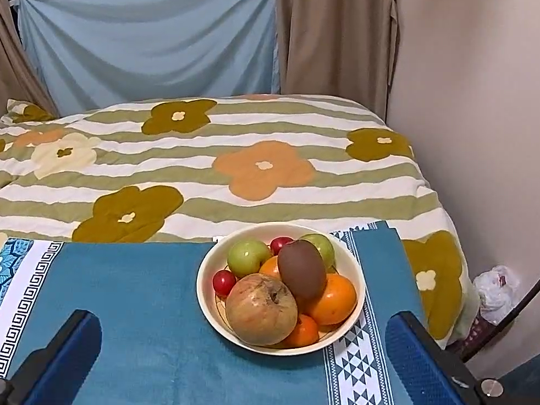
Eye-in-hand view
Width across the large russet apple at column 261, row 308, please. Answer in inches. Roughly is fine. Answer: Maybe 3 in.
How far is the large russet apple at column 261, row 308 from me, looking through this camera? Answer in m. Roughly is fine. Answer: Roughly 0.30 m from the viewpoint.
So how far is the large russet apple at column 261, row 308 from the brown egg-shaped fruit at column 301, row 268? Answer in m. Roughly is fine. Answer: Approximately 0.07 m.
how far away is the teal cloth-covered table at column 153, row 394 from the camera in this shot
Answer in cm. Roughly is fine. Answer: Its depth is about 32 cm.
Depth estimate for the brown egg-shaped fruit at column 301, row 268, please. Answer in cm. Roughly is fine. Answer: The depth is 34 cm.
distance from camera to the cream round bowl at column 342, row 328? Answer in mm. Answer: It's roughly 340 mm from the lens.
